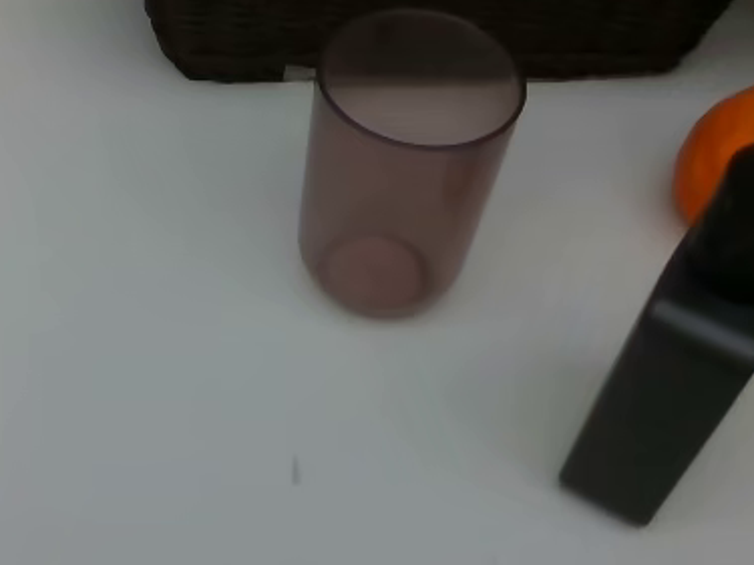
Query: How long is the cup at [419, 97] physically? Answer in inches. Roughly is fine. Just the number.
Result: 4
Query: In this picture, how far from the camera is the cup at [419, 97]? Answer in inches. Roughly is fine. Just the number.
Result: 16
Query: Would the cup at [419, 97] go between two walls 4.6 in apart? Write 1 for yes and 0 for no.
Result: 1
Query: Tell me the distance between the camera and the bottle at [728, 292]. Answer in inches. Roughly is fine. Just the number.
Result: 13
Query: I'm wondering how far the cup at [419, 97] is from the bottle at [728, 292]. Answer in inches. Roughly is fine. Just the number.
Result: 5
